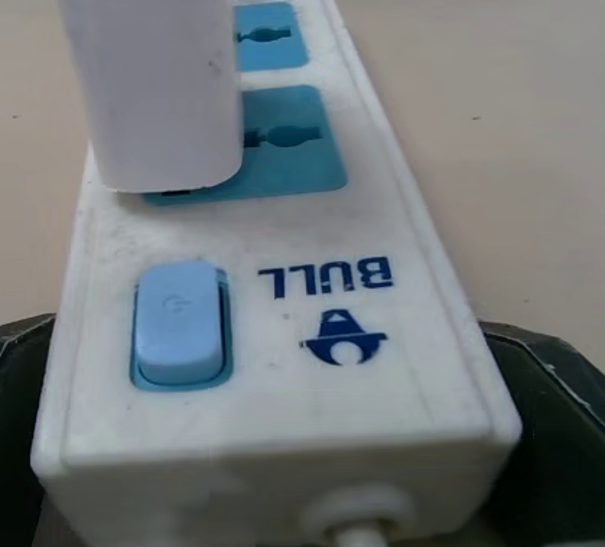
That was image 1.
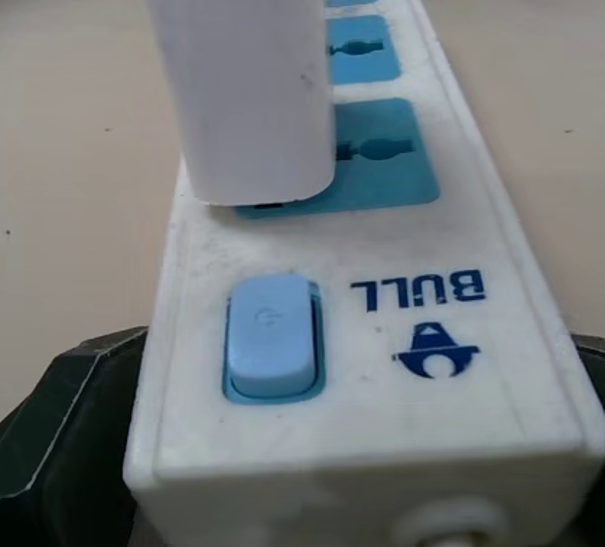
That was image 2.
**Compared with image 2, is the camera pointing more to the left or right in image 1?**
Right.

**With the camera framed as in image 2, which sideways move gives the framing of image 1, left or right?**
Right.

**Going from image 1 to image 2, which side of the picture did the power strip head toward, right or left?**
Right.

